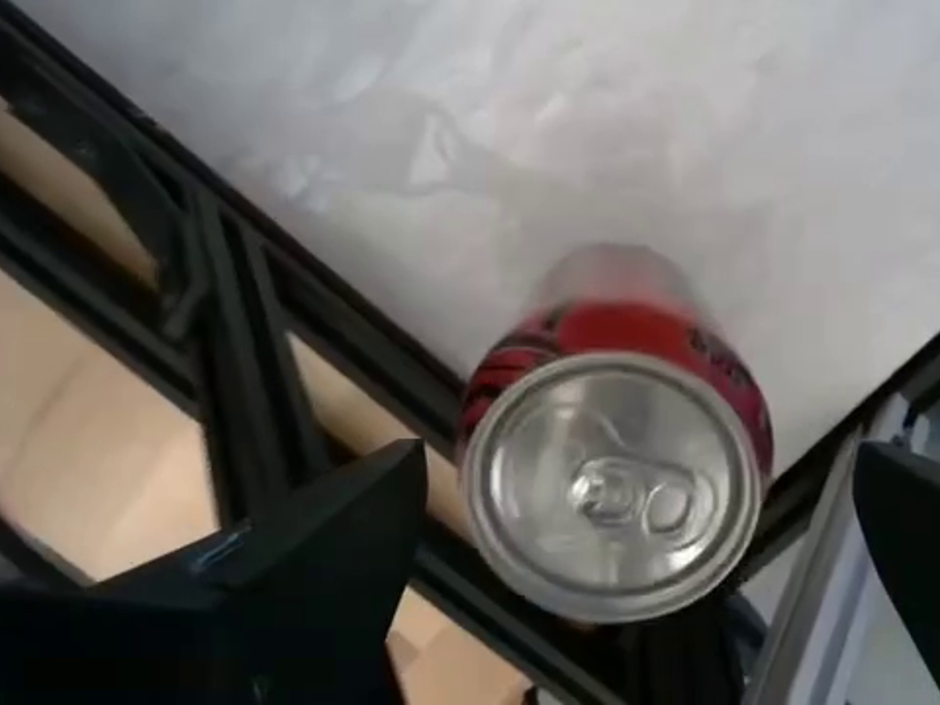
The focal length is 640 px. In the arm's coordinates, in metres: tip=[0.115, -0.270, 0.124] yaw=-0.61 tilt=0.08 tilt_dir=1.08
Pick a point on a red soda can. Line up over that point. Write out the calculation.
Red soda can: pixel (617, 472)
Going straight down, the gripper lands at: (616, 442)
Offset right in the picture ≈ 0.000 m
Offset up in the picture ≈ -0.006 m
Picture right, in the arm's axes = (cos(yaw), sin(yaw)) = (cos(-0.61), sin(-0.61)) = (0.820, -0.573)
Picture up, in the arm's axes = (-sin(yaw), cos(yaw)) = (0.573, 0.820)
Move = offset right · picture right + offset up · picture up = 0.000 · (0.820, -0.573) + (-0.006) · (0.573, 0.820) = (-0.003, -0.005) m
Goal = tip + move = (0.115, -0.270) + (-0.003, -0.005) = (0.112, -0.275) m
Length of the move = √((-0.003)² + (-0.005)²) = 0.006 m
Lined up to begin with (within 0.02 m)? 0.006 < 0.02, so yes
